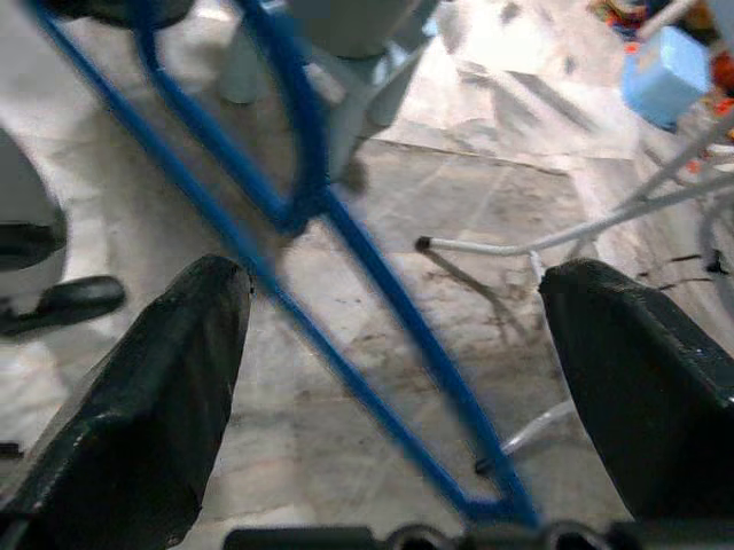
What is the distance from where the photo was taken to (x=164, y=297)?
0.077 m

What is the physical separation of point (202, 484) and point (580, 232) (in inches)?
37.92

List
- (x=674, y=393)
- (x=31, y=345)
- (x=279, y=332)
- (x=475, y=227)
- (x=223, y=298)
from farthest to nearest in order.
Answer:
(x=475, y=227) → (x=279, y=332) → (x=31, y=345) → (x=223, y=298) → (x=674, y=393)

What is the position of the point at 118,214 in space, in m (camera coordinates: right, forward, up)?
(-0.450, 0.844, 0.099)

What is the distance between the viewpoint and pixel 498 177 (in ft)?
4.088

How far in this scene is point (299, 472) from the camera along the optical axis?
31.79 inches

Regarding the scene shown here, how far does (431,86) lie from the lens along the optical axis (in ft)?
4.152

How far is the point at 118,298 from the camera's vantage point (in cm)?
77.9

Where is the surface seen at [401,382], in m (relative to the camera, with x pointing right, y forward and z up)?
(0.069, 0.934, -0.226)

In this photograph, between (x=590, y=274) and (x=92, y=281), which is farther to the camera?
(x=92, y=281)

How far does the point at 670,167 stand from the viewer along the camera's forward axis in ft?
2.539

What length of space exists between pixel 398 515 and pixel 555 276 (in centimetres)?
87.2

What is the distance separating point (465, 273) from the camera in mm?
1084

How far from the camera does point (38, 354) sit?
2.343 feet

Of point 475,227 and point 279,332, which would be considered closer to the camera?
point 279,332

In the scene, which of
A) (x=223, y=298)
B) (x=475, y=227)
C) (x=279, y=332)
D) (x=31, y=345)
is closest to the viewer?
(x=223, y=298)

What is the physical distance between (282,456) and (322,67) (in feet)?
2.243

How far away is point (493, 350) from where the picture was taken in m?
1.041

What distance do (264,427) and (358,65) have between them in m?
0.656

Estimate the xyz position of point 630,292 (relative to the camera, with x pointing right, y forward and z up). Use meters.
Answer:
(0.043, 0.077, -0.004)

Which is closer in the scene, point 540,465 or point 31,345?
point 31,345

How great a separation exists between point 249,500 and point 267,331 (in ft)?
0.928

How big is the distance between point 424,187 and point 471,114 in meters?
0.320
